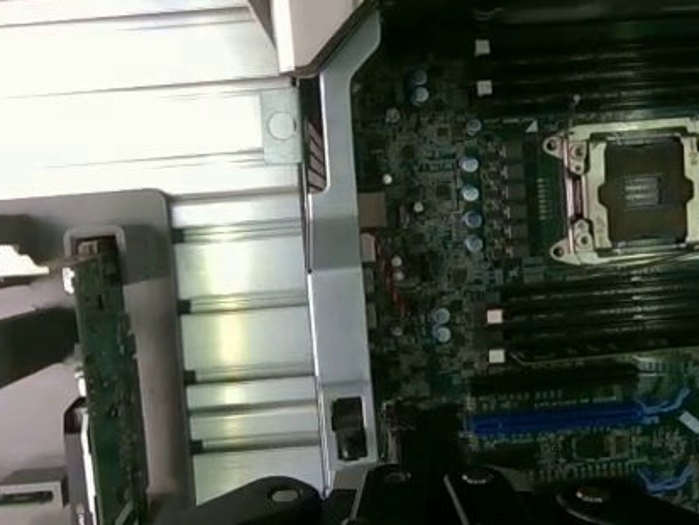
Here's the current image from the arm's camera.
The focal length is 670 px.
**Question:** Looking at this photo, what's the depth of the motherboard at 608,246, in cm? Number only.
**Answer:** 34

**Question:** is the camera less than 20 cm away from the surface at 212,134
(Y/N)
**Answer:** N

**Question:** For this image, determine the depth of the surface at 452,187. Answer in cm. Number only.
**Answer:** 35

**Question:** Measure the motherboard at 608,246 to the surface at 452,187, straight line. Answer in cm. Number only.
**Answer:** 9

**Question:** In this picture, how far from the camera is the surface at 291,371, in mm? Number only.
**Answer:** 378

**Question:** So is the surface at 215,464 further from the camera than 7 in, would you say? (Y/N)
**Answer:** Y

